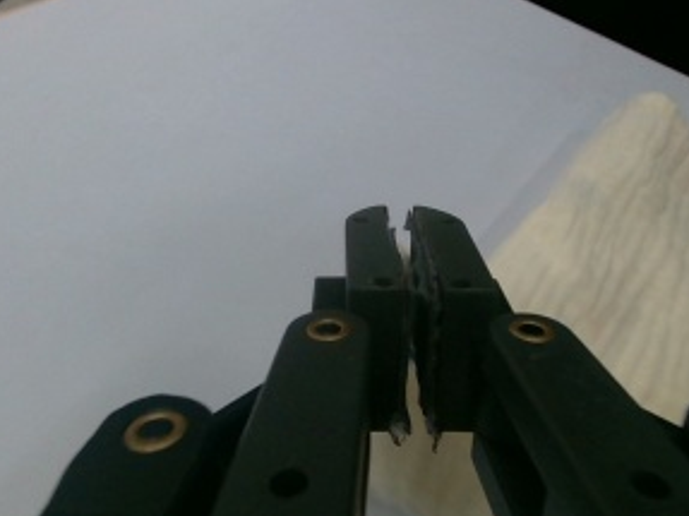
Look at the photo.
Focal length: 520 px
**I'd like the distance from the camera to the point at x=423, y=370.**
approx. 9.2 cm

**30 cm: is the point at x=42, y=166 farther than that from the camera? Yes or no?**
no

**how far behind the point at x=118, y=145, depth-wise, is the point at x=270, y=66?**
approx. 3.9 cm

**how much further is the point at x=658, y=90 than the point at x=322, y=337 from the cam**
approx. 20.2 cm

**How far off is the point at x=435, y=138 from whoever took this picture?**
approx. 24.9 cm

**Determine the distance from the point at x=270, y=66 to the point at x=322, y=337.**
approx. 23.3 cm

